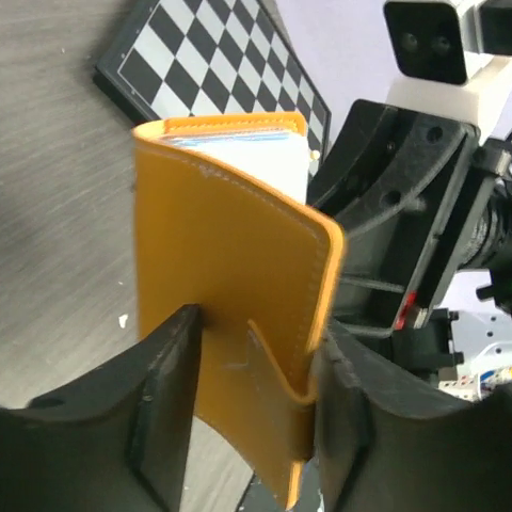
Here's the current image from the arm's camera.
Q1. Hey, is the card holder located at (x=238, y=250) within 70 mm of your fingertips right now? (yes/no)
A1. yes

